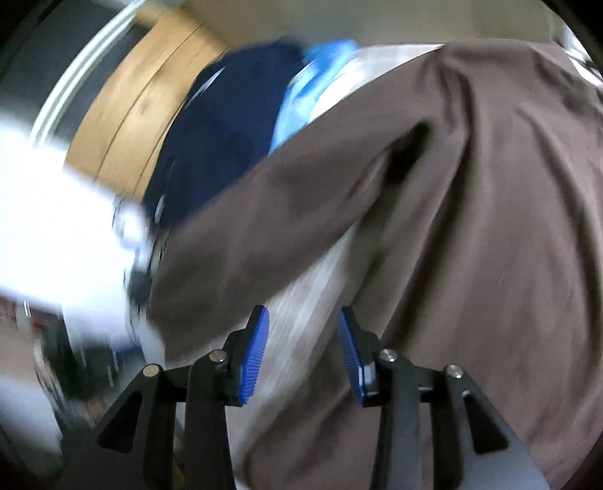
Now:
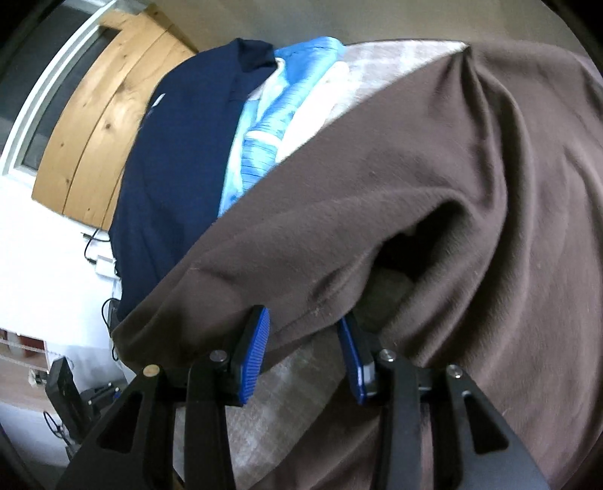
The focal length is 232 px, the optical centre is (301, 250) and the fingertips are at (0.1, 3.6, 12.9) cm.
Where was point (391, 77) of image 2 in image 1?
[387, 69]
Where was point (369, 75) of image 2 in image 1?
[373, 69]
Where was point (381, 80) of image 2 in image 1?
[381, 71]
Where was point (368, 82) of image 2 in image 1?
[372, 73]
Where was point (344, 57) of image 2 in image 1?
[356, 56]
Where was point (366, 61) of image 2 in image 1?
[371, 59]
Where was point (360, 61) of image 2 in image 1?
[368, 60]
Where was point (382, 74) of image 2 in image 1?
[381, 67]
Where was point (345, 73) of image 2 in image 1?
[357, 68]
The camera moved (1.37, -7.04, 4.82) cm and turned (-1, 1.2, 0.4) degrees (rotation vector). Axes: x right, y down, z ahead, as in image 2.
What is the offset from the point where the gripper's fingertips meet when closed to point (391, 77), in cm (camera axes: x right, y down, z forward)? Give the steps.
Match in image 1: (387, 69)
Lens distortion: too large to triangulate
Estimated depth ≈ 13.6 cm
Right of the camera ≈ 7.1 cm
Down from the camera ≈ -13.8 cm
From the fingertips = (right, down, depth) - fingertips = (7.1, -13.8, 13.6) - (0.1, 3.6, 12.9) = (7.0, -17.4, 0.7) cm
Would the fingertips close on that exact spot? no
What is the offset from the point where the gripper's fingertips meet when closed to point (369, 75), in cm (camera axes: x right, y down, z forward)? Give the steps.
Match in image 1: (373, 69)
Lens distortion: too large to triangulate
Estimated depth ≈ 14.7 cm
Right of the camera ≈ 5.7 cm
Down from the camera ≈ -14.6 cm
From the fingertips = (right, down, depth) - fingertips = (5.7, -14.6, 14.7) - (0.1, 3.6, 12.9) = (5.6, -18.2, 1.8) cm
Would the fingertips close on that exact spot? no
